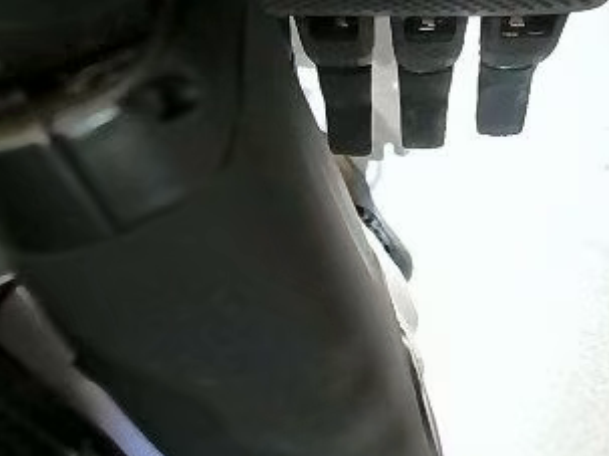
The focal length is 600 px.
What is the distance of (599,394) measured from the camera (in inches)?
23.99

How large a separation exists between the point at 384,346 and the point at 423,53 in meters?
0.080

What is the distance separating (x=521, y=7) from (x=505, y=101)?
0.108m

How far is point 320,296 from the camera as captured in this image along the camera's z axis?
0.229 ft

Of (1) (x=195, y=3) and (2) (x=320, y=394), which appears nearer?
(1) (x=195, y=3)

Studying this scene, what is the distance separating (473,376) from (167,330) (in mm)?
632

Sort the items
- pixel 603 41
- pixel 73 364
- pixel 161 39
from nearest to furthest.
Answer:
pixel 161 39
pixel 73 364
pixel 603 41

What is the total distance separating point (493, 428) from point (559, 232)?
0.755 ft

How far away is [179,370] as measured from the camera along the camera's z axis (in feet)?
0.229

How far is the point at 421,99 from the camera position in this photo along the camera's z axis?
0.546 feet

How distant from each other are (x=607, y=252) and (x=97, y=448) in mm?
611

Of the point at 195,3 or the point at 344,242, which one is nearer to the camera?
the point at 195,3

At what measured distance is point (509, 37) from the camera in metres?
0.128

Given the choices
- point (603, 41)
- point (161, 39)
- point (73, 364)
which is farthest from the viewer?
point (603, 41)

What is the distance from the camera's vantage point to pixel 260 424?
7.8 centimetres

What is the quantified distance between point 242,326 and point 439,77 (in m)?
0.115

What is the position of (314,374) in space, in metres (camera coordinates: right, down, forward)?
(0.001, 0.018, 0.076)

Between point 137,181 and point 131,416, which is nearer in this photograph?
point 137,181

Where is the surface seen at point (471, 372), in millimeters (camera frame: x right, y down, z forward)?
(185, 160, 645)

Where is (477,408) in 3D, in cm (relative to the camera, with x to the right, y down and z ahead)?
(19.2, 20.2, 64.6)

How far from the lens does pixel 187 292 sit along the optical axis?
0.063m

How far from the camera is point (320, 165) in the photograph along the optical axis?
68 mm

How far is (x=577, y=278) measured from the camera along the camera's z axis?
1.998ft
